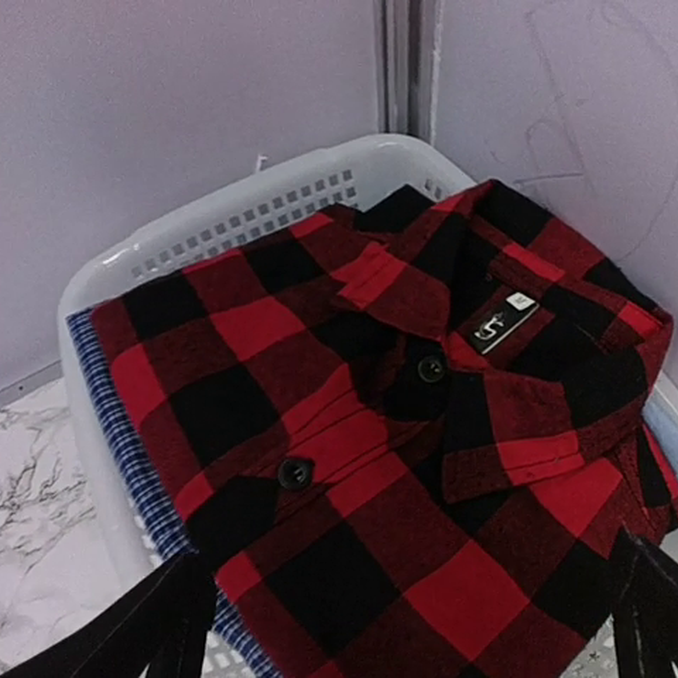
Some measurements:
Operator: In what sideways direction, relative to this photo, does the white basket located at (x=356, y=173) have to be moved to line up with the gripper?
Robot: right
Operator: Which vertical direction in the image takes the gripper away from the white basket located at (x=356, y=173), down or up?
Robot: down
Operator: Do the gripper's fingertips sit within 8.7 in of the shirt located at (x=406, y=476), measured in a straight line?
Robot: yes
Operator: If the gripper travels 20 in the way it's pointing, do its fingertips pass the point level with the white basket located at (x=356, y=173)?
Robot: yes
